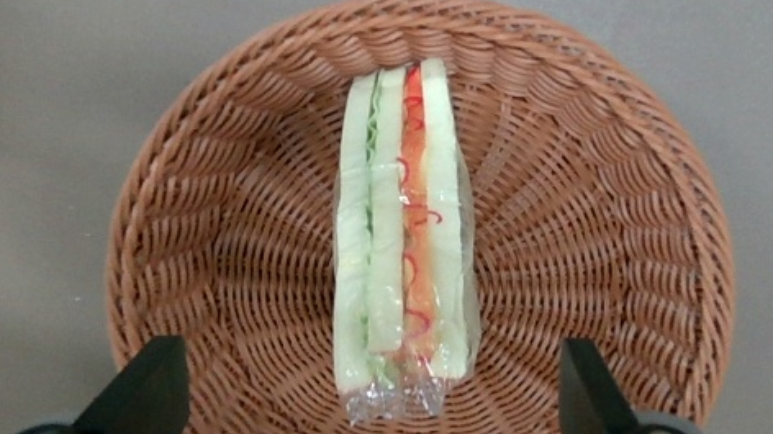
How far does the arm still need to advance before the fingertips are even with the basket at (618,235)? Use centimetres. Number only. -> 16.8
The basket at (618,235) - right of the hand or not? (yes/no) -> Yes.
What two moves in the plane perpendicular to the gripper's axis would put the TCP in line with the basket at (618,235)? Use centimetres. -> 11.4 right and 2.3 down
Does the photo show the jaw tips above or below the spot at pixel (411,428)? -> Above.
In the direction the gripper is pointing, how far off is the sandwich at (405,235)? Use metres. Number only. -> 0.082
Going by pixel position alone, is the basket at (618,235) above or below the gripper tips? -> Above.
